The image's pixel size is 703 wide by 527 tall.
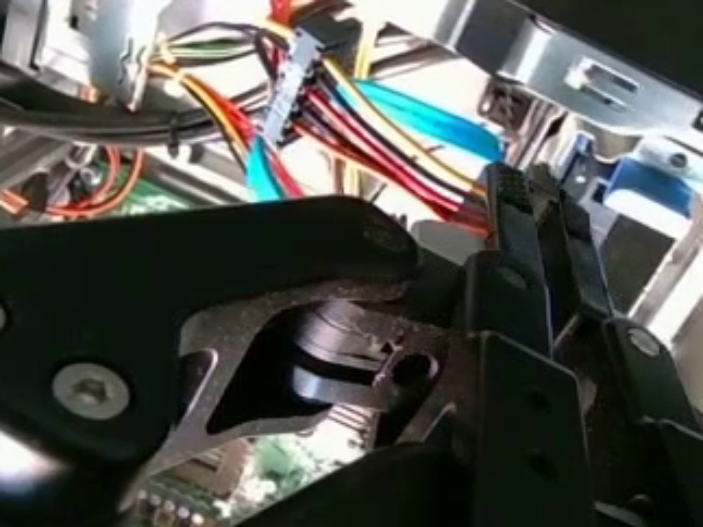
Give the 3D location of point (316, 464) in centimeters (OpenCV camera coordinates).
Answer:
(-1.5, 9.2, 39.7)

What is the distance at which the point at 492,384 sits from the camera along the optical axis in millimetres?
91

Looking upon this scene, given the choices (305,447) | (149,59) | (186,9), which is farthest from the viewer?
(305,447)

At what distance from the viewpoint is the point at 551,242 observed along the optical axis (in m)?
0.151

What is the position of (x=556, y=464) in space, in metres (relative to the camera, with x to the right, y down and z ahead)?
(0.020, 0.020, 0.083)

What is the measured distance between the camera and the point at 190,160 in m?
0.354

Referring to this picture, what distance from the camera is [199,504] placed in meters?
0.421

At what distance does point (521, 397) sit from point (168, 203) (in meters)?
0.281

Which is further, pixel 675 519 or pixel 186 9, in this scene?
pixel 186 9

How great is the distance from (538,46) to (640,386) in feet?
0.208

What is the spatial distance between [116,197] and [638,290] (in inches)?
8.74

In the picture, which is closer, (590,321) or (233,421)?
(233,421)

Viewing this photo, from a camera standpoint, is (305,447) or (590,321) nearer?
(590,321)

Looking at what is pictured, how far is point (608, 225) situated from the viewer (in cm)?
17.3

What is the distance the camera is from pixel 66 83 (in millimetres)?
298

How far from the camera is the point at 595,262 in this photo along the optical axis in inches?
5.72

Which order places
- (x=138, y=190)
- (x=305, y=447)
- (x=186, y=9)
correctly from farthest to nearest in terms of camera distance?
(x=305, y=447)
(x=138, y=190)
(x=186, y=9)

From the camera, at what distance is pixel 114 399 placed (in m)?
0.075

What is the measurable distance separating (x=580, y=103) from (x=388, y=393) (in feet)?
0.222

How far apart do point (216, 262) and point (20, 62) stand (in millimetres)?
283

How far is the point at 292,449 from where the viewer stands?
1.303ft

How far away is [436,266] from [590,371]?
0.091 ft

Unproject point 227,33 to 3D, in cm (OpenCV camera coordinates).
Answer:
(-4.3, -8.2, 31.7)
